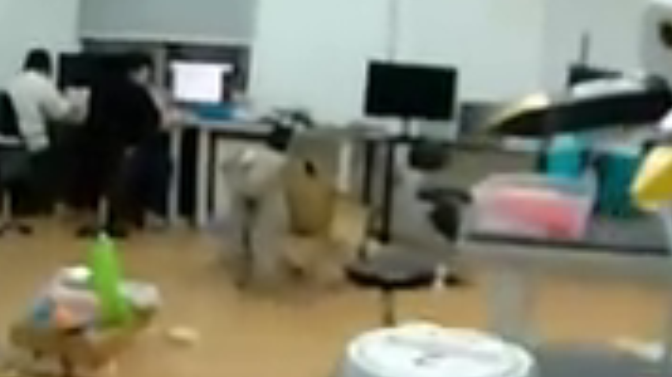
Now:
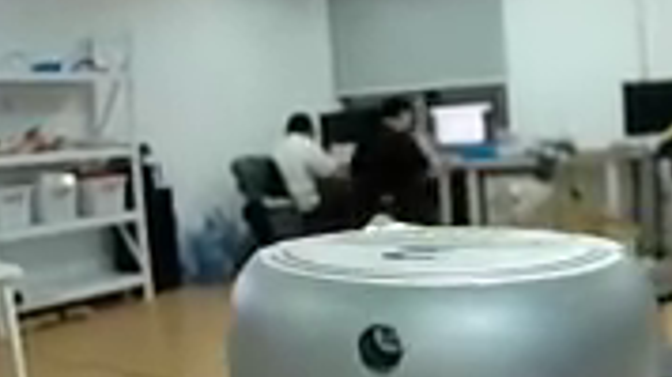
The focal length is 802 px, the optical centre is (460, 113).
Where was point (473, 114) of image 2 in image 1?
[213, 74]
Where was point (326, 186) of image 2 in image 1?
[57, 129]
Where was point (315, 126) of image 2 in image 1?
[53, 64]
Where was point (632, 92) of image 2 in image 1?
[377, 72]
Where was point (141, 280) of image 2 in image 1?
out of view
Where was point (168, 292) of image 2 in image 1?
out of view
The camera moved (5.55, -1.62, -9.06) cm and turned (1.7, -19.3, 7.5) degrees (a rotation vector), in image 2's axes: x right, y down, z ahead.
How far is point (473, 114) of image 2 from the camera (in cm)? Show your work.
Match in image 1: (213, 74)
Lens distortion: too large to triangulate
Depth by eye ≈ 576.4 cm
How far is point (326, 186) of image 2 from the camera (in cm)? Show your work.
Match in image 1: (57, 129)
Lens distortion: too large to triangulate
Depth by eye ≈ 580.8 cm
